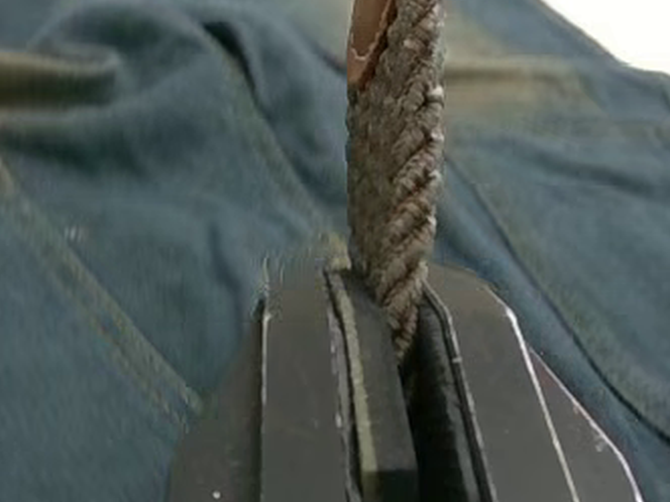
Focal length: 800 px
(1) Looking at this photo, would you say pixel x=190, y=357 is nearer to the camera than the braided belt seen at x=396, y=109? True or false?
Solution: False.
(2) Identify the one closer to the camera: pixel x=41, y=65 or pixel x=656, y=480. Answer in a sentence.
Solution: Of the two, pixel x=41, y=65 and pixel x=656, y=480, the one nearest the camera is pixel x=656, y=480.
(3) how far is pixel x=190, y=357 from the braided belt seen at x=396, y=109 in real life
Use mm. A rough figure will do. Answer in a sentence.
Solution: Between the braided belt seen at x=396, y=109 and pixel x=190, y=357, the distance is 154 mm.
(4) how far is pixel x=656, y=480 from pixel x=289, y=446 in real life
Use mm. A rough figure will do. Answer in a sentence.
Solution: The distance of pixel x=289, y=446 from pixel x=656, y=480 is about 195 mm.
